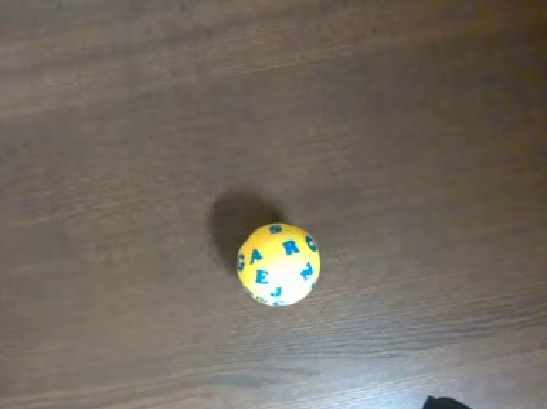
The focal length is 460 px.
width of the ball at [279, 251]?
6.3 centimeters

